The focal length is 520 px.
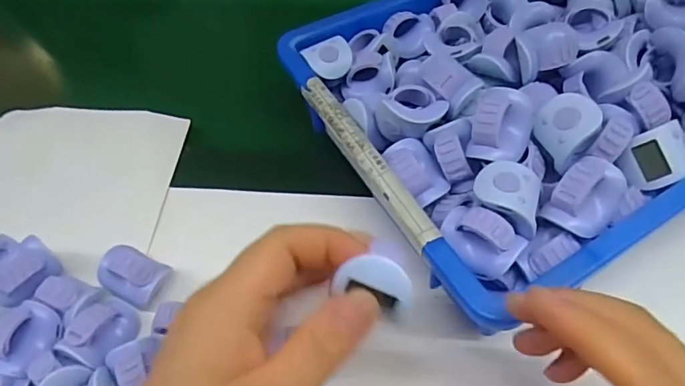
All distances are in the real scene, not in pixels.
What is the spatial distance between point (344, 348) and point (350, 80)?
215 millimetres

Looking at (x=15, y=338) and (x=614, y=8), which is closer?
(x=15, y=338)

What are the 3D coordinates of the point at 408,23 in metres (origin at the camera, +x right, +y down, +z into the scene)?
(0.049, -0.127, 0.387)

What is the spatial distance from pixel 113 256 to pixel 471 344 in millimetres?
216

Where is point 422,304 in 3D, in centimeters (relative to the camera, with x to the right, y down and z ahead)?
(4.6, 6.5, 29.9)

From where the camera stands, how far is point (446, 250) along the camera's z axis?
0.853 ft

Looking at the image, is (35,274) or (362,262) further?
(35,274)

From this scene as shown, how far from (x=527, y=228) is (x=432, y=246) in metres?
0.05

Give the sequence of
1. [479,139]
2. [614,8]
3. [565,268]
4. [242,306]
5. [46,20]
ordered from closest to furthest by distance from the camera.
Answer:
1. [242,306]
2. [565,268]
3. [479,139]
4. [614,8]
5. [46,20]

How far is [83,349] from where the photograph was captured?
279 millimetres

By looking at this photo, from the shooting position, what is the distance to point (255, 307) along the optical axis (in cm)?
19.0

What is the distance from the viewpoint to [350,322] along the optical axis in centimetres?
19.0

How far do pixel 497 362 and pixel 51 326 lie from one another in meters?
0.25

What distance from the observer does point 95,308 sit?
292mm

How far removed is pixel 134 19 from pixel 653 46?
1.63 metres

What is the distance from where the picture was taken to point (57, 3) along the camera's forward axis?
1742mm

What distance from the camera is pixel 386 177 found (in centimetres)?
28.6

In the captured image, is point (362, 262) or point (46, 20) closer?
point (362, 262)

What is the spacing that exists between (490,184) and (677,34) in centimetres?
14.5

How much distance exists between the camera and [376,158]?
0.962 feet

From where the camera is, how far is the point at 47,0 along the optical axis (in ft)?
5.62

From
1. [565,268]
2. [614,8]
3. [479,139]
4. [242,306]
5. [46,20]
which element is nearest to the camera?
[242,306]

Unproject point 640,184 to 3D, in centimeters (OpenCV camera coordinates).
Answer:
(16.2, -0.5, 28.2)
